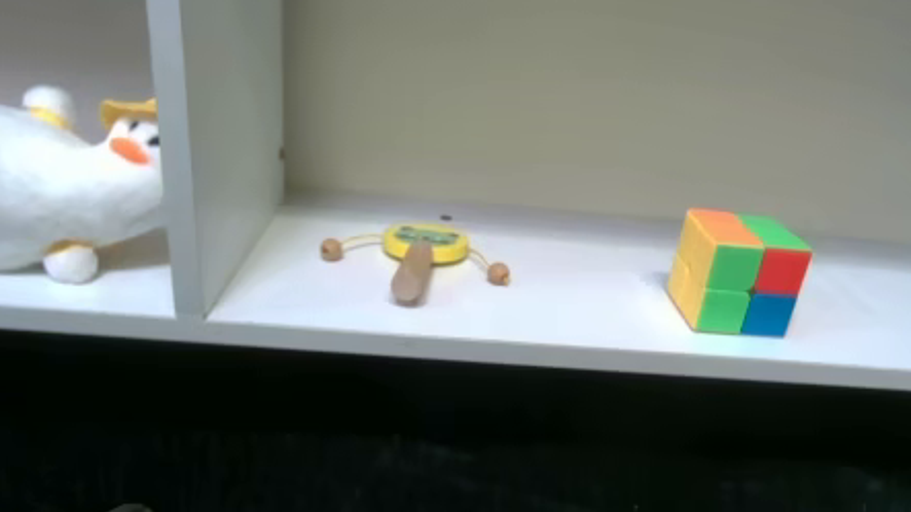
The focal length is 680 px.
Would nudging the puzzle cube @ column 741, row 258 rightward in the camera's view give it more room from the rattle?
Yes.

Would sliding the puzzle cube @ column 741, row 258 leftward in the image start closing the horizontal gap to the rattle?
Yes.

